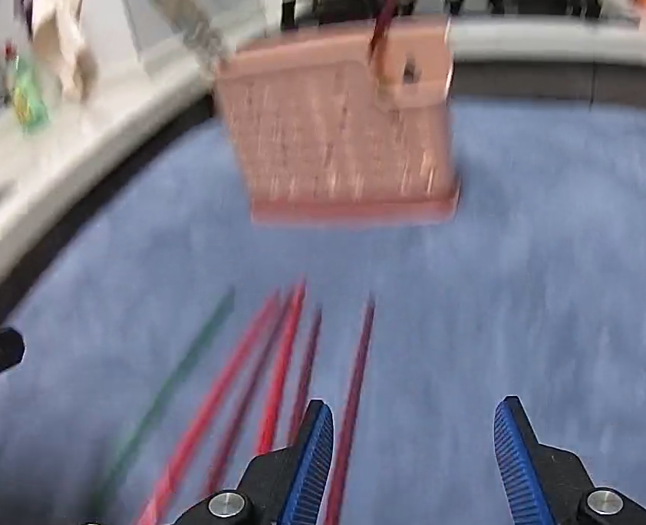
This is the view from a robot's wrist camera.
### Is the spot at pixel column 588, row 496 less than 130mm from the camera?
yes

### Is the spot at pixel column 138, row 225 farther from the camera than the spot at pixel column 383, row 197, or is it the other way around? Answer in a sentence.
The spot at pixel column 138, row 225 is the more distant one.

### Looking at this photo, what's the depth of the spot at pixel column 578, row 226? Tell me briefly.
324mm.

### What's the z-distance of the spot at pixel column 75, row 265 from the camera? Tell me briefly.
454mm.

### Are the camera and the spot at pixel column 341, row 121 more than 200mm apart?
yes

